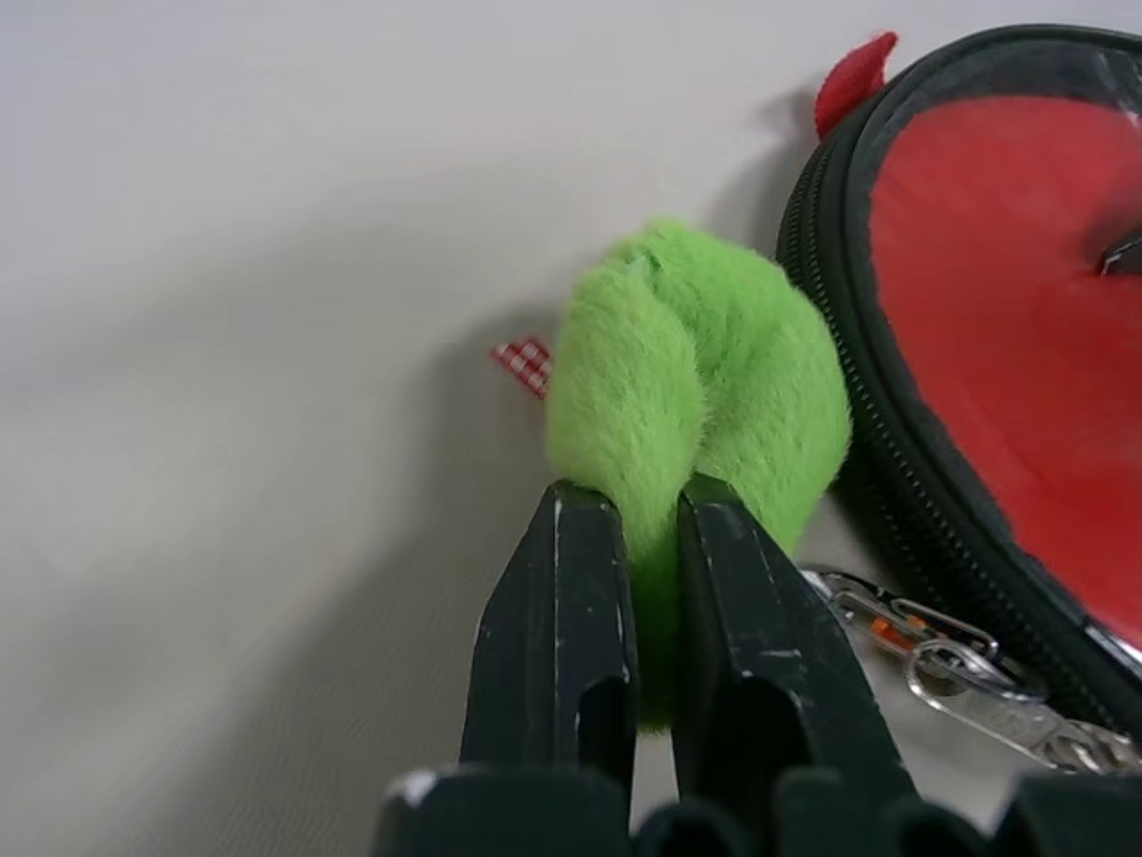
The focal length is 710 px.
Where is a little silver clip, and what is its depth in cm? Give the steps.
Location: (957, 670)
Edge pixels: (948, 715), (989, 634)
Apparent size = √((989 - 948)² + (715 - 634)²) = 91 px
Real size ≈ 1.3 cm
Depth = focal length · real size / apparent size = 710 · 1.3 / 91 = 10.1 cm
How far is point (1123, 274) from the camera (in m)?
0.147
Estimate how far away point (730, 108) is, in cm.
16.3
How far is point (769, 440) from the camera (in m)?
0.097
